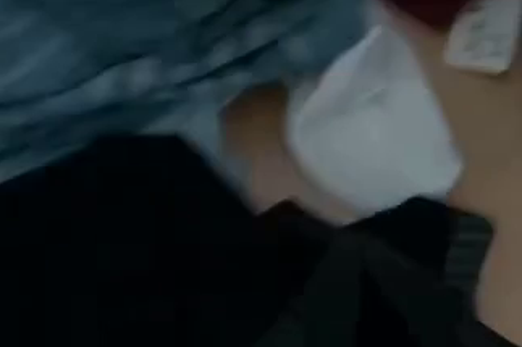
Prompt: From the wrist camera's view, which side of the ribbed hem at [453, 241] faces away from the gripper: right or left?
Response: Right

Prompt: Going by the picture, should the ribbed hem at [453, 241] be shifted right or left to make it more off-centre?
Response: Right

